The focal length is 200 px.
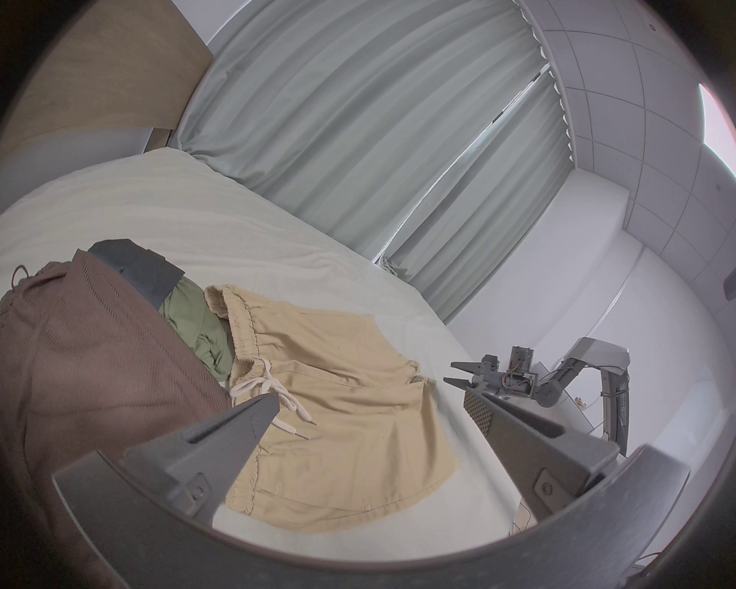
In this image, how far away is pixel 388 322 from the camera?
0.710 meters

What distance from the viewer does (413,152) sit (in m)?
1.021

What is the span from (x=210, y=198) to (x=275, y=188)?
49.4 centimetres

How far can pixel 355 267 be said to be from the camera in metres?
1.001

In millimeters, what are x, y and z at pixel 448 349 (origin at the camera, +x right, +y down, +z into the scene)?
(418, 284, 964)

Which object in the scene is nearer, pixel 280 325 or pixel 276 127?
pixel 280 325

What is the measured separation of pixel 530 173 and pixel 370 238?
1.678m

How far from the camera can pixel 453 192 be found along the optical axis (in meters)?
1.273

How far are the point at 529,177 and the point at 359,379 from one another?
2.240 meters

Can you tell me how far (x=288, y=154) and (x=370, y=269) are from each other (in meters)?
0.786

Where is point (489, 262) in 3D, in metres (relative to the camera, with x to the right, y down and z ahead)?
(1.279, -0.337, 1.878)

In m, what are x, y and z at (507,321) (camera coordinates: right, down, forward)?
(1.504, 0.290, 1.861)

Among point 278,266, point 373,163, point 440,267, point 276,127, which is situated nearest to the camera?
point 278,266

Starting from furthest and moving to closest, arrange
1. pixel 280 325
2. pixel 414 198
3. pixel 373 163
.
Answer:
pixel 414 198
pixel 373 163
pixel 280 325

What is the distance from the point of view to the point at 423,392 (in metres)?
0.450

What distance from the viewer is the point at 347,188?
105.6cm

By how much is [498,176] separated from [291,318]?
1796 mm

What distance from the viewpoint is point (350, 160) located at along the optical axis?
0.960 meters

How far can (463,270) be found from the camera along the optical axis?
1.828m

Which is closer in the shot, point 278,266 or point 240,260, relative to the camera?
point 240,260

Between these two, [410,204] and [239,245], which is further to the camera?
[410,204]

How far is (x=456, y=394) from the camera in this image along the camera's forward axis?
0.591m

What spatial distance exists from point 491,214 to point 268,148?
5.699 feet
